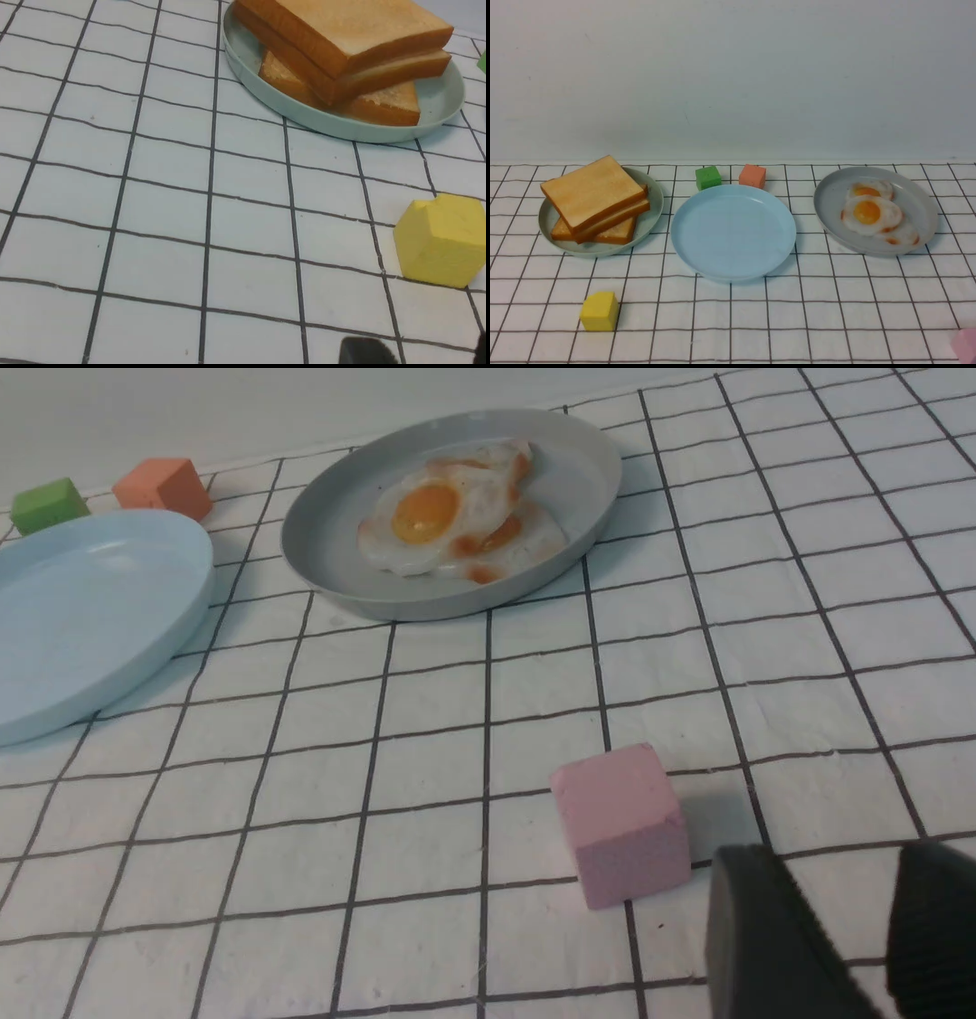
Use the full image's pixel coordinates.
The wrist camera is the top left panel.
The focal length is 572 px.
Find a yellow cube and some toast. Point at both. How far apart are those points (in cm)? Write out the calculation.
Yellow cube: at (444, 240), depth ≈ 28.1 cm
Toast: at (350, 38), depth ≈ 35.9 cm
Difference across the image ≈ 12.8 cm
Depth difference = 35.9 - 28.1 = 7.8 cm
Total distance = sqrt(difference across the image^2 + depth difference^2) = sqrt(12.8^2 + 7.8^2) = 15.0 cm
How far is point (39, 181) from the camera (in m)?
0.293
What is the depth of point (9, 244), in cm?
26.2
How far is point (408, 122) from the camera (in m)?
0.390
